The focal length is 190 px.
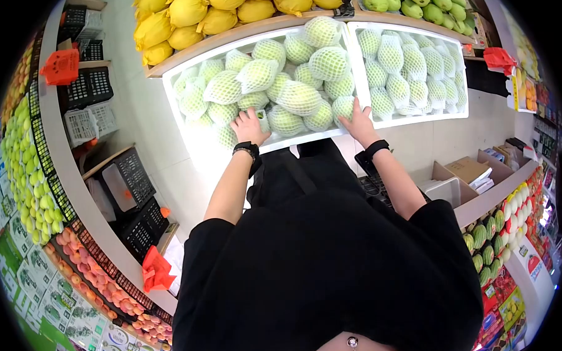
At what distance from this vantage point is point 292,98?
443 millimetres

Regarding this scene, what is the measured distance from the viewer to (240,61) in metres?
0.444

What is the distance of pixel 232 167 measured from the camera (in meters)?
0.388

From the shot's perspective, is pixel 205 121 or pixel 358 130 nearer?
pixel 358 130

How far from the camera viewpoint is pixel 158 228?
1320mm

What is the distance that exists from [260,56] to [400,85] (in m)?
0.407

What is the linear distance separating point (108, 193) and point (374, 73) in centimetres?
187.1

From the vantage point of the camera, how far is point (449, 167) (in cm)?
128.4

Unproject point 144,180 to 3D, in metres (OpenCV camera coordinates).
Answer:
(-1.083, 0.012, 1.237)

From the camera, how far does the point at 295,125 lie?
0.527m

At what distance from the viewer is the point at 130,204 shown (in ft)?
4.094

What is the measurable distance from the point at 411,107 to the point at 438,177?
4.408 feet

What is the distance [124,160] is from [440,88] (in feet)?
5.875

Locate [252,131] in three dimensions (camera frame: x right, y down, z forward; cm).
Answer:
(-7.1, -11.1, 47.3)

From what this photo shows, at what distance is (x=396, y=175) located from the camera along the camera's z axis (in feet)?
1.084

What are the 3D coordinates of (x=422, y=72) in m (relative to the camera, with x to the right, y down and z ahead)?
(0.432, -0.332, 0.400)

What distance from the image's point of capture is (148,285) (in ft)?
2.757

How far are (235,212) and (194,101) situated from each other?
0.322 m

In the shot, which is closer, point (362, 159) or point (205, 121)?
point (362, 159)

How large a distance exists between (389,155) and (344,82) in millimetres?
247
